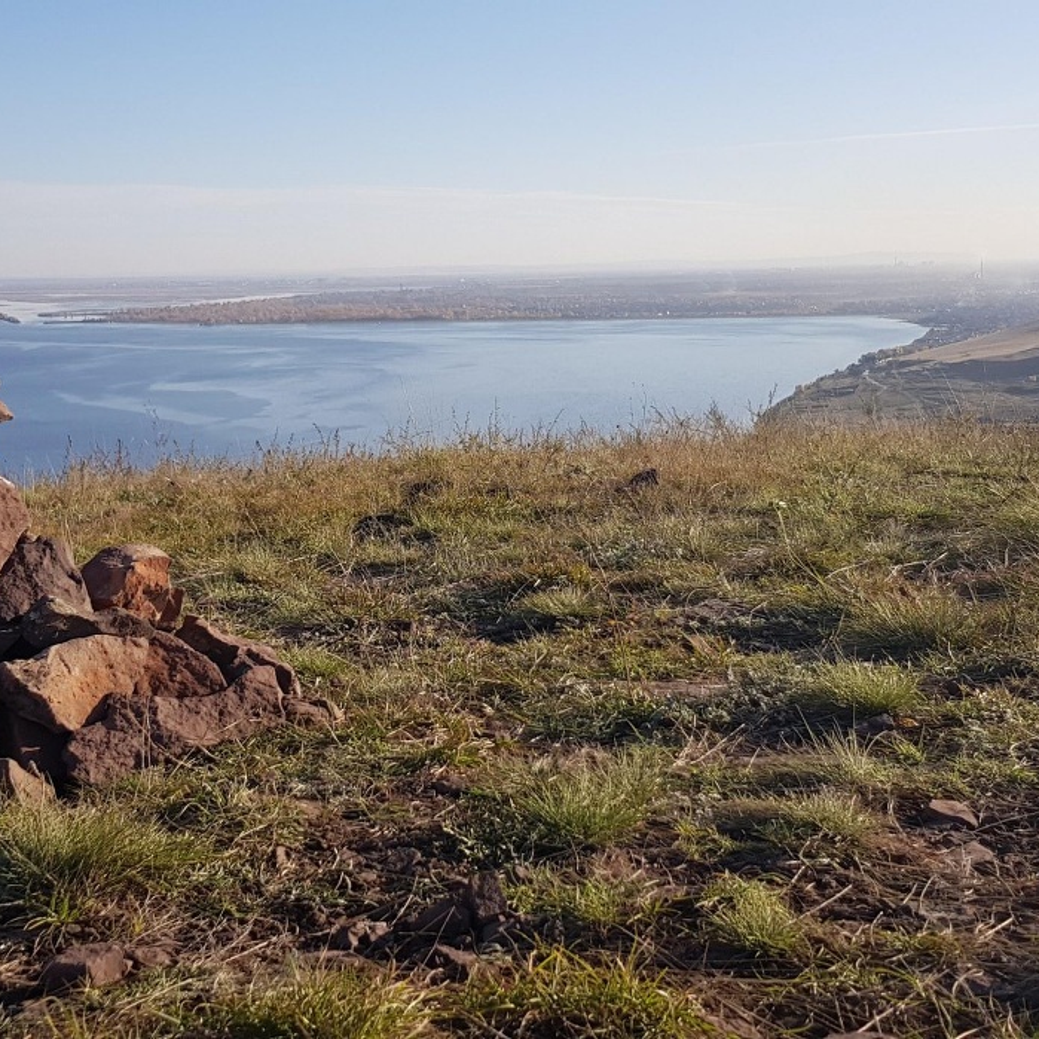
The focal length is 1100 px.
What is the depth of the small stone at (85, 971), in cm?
262.5
